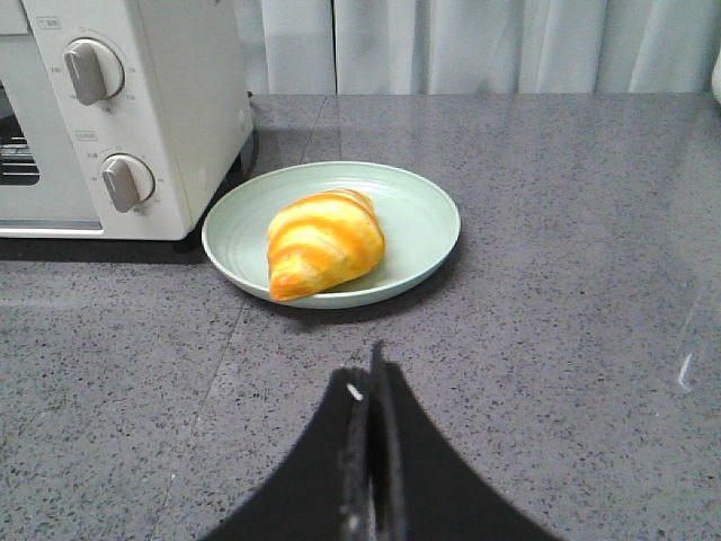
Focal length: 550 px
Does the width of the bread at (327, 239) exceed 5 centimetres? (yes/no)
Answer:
Yes
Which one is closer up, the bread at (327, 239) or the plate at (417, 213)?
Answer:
bread
